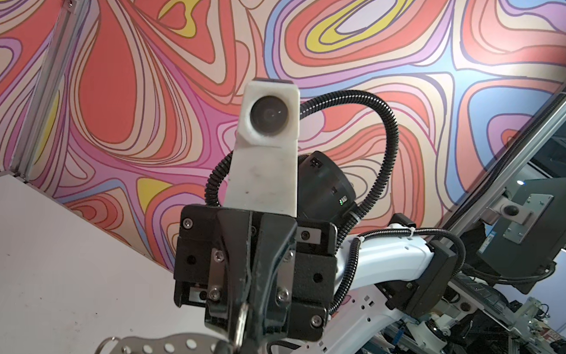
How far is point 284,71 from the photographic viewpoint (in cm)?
68.1

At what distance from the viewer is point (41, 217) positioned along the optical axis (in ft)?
1.913

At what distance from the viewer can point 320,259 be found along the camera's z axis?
0.643ft

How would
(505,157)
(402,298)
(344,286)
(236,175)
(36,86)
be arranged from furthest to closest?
(505,157) → (36,86) → (402,298) → (344,286) → (236,175)

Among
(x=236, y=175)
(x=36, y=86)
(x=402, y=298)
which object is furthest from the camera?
(x=36, y=86)

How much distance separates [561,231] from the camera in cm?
61.8

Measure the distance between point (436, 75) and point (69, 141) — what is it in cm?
89.5

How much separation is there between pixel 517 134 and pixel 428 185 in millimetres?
208

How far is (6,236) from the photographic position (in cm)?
49.1

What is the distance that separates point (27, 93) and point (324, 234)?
786 mm

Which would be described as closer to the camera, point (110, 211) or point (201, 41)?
point (201, 41)

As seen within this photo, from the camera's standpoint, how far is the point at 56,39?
61.0 centimetres

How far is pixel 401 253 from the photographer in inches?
16.72

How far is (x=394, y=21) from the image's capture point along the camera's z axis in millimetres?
676

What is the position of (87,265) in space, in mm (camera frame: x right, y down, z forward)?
(-428, 181, 563)

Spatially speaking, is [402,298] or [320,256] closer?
[320,256]

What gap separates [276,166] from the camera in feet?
0.626

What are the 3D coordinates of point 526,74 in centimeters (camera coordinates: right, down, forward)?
(50.7, -20.2, 73.0)

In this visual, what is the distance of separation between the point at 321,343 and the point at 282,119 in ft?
1.452

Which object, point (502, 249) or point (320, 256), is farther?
point (502, 249)

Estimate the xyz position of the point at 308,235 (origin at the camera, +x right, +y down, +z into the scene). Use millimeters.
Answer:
(16, 38, 205)

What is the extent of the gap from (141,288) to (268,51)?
58.0 cm

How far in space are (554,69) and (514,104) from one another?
90 mm
